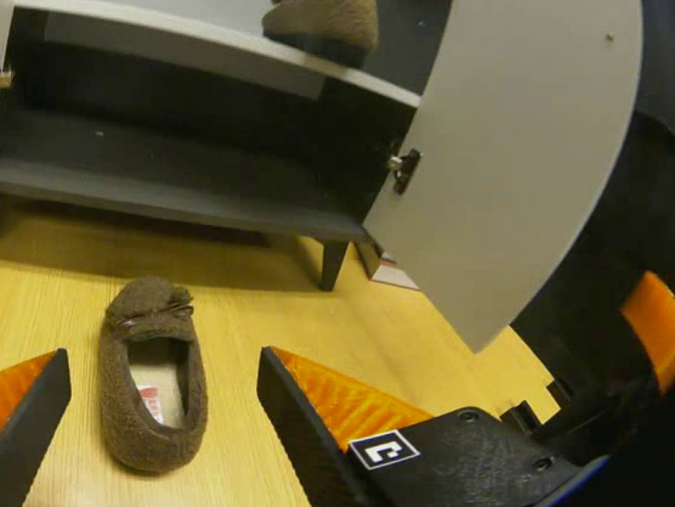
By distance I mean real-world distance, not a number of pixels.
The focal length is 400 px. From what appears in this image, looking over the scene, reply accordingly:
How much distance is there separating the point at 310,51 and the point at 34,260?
41.5 cm

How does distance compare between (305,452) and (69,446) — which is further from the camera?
(69,446)

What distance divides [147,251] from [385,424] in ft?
1.50

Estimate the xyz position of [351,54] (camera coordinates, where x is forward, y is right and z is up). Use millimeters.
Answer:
(342, 29, 216)

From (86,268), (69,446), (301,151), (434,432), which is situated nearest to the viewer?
(434,432)

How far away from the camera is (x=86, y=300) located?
1.169 ft

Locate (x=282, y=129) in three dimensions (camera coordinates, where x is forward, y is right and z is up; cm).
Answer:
(70.2, -9.7, 26.6)

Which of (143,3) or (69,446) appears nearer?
(69,446)

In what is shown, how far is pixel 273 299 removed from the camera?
51.0 centimetres

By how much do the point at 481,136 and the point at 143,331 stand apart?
37.3 centimetres

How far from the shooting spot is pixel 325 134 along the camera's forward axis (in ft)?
2.04

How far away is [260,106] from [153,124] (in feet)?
0.66

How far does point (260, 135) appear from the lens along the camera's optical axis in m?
0.69

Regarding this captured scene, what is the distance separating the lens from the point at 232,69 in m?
0.57

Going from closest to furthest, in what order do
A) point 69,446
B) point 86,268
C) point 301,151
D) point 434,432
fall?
point 434,432 → point 69,446 → point 86,268 → point 301,151

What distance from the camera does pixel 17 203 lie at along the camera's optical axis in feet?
1.33

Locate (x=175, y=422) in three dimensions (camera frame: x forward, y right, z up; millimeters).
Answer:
(264, -110, -157)

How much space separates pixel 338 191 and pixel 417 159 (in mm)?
175

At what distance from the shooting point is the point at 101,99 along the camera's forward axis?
0.51 m

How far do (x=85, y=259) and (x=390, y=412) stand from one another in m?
0.43

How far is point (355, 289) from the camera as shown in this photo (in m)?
0.61

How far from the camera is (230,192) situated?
1.499 feet

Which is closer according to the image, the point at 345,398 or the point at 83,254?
the point at 345,398
